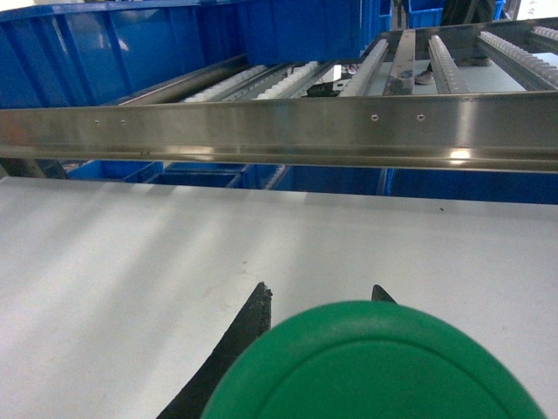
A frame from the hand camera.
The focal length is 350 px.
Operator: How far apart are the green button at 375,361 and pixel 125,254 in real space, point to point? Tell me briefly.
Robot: Estimated: 54.1 centimeters.
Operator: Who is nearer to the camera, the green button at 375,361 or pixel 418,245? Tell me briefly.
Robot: The green button at 375,361, I think.
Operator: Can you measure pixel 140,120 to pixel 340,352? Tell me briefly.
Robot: Just about 57.8 centimeters.
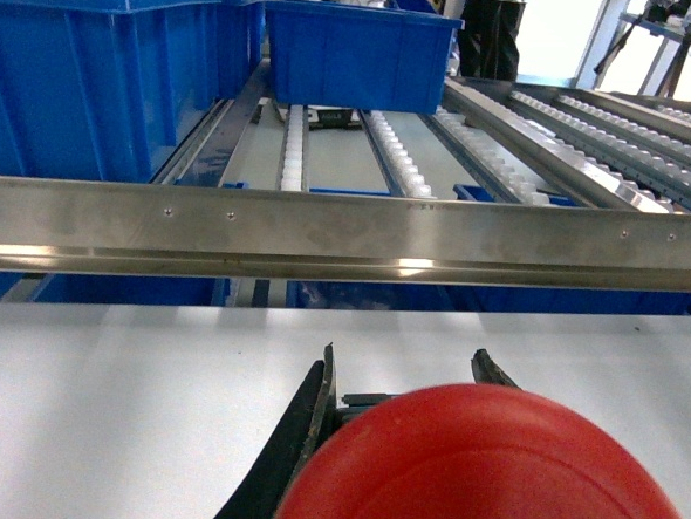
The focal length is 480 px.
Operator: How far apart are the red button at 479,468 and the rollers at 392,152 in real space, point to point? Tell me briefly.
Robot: Estimated: 66.2 centimeters.
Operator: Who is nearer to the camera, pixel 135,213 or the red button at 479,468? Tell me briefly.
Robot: The red button at 479,468, I think.
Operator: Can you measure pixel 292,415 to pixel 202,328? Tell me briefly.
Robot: Just about 47.4 centimeters.
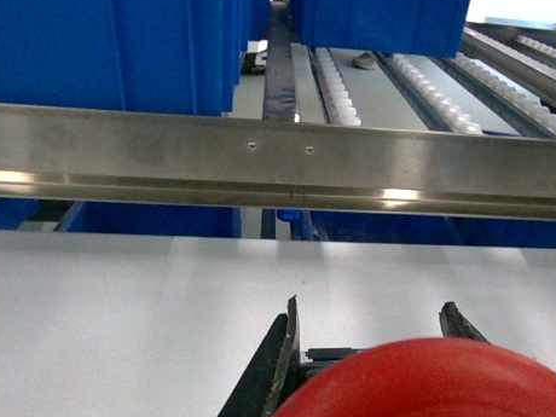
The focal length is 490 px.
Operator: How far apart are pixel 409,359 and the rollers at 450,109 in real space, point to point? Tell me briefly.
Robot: Estimated: 63.5 centimeters.
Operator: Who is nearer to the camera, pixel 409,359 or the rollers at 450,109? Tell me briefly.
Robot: Pixel 409,359, I think.
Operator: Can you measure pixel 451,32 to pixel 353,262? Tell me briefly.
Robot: Just about 58.9 centimeters.
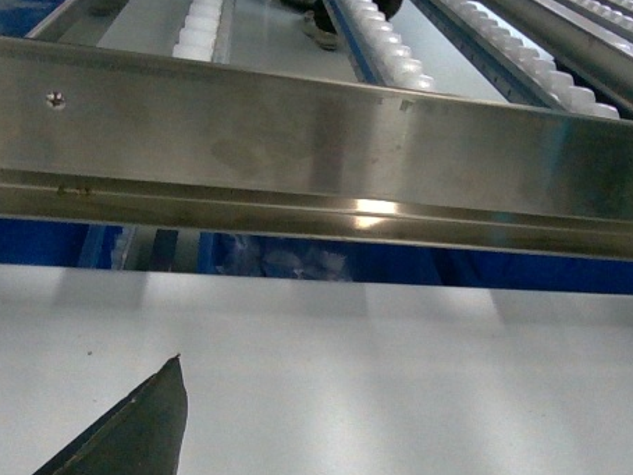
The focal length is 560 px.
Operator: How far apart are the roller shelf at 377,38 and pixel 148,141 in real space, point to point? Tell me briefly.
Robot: Estimated: 26.7 centimeters.
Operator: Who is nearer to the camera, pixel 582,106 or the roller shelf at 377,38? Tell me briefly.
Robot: Pixel 582,106, I think.
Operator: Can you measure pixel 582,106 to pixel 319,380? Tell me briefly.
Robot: Just about 28.4 centimeters.
